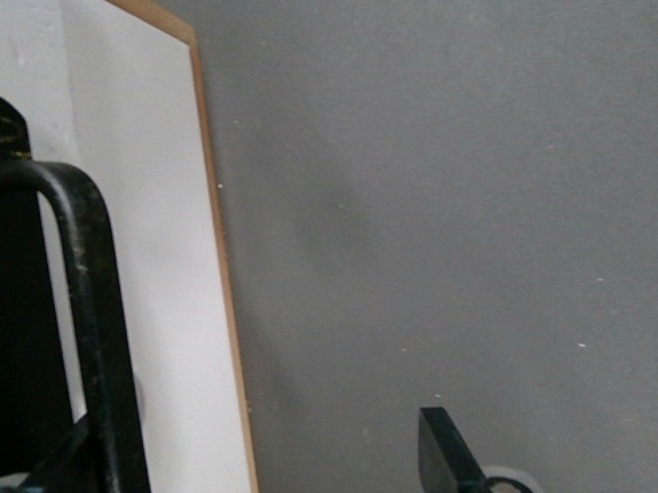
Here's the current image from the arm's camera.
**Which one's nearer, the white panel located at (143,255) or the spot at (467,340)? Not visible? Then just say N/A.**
The white panel located at (143,255).

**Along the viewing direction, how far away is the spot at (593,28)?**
23.6 cm.

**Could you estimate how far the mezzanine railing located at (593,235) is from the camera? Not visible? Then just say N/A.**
N/A

